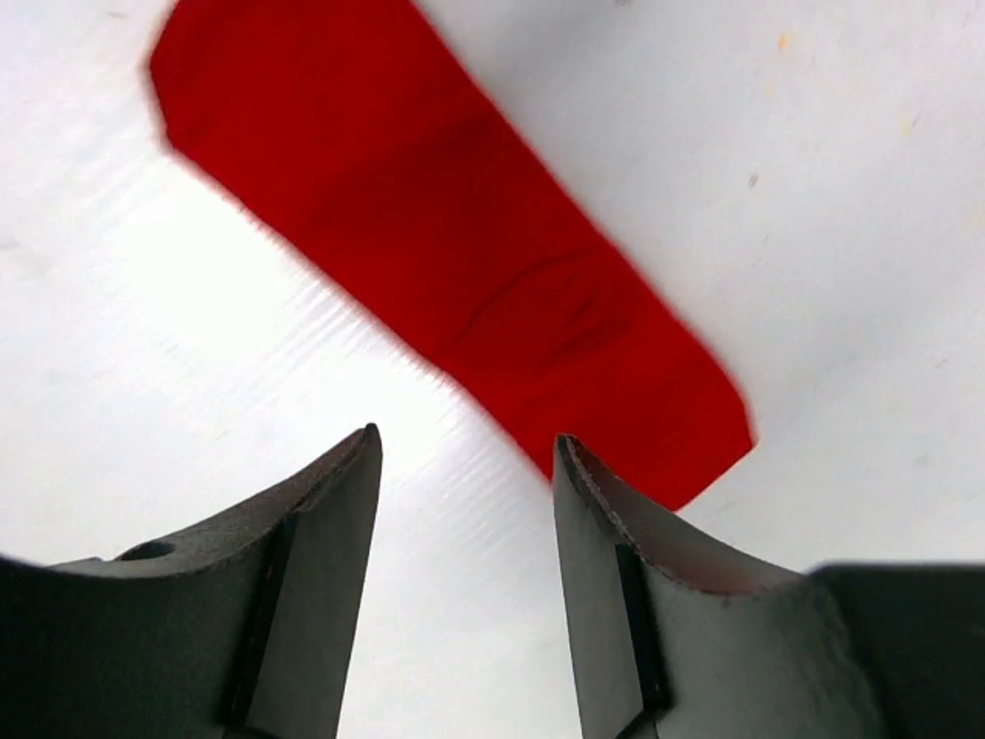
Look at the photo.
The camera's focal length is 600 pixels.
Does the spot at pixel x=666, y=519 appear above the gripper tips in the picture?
No.

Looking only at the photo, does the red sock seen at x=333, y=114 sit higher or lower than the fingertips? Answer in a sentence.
The red sock seen at x=333, y=114 is higher in the photo.

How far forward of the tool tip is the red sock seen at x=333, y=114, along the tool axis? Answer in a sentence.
The red sock seen at x=333, y=114 lies ahead of the gripper tips, along the gripper axis, by 9.7 cm.

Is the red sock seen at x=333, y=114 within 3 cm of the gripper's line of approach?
no

